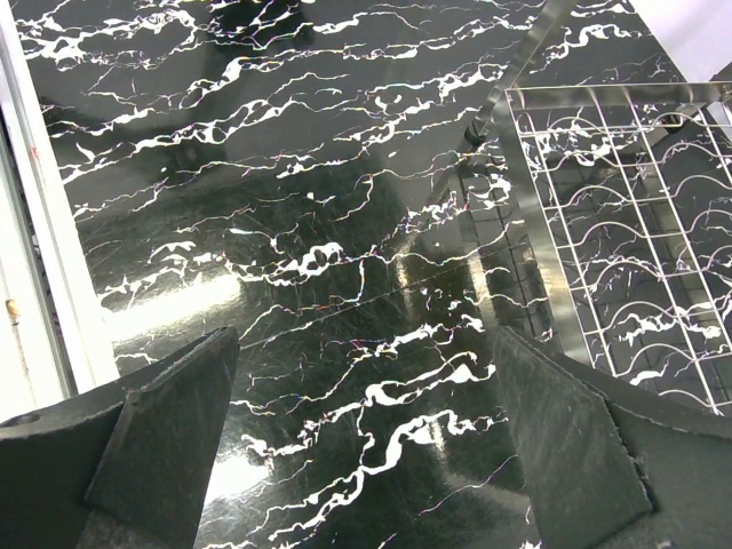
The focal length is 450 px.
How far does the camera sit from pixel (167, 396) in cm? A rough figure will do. 10 cm
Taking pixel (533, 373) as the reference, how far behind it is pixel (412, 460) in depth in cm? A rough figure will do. 25 cm
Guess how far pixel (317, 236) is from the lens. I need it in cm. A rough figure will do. 41 cm
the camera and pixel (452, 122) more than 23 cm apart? Yes
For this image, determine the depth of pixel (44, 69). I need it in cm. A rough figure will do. 41 cm
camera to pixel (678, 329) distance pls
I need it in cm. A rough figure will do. 44 cm
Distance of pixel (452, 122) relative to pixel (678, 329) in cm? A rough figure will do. 31 cm
